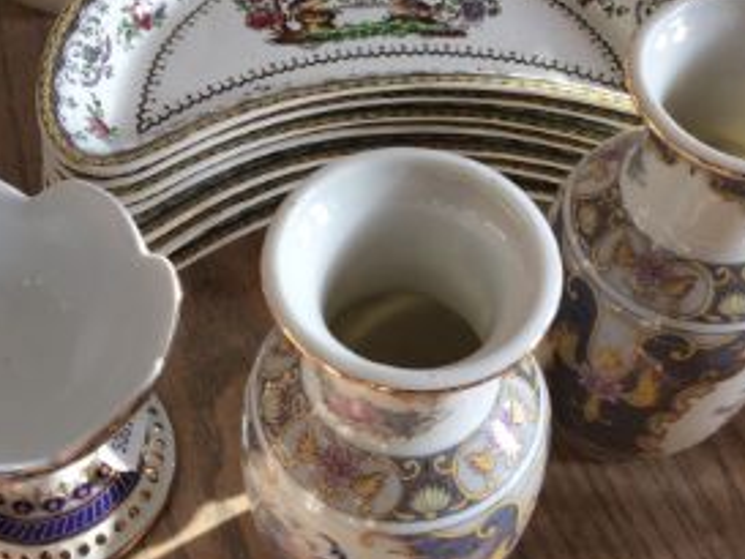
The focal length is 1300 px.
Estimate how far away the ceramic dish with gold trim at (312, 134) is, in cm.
53.0
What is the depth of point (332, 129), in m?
0.528
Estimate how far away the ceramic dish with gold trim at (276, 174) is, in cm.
53.4
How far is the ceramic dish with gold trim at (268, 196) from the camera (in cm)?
54.3
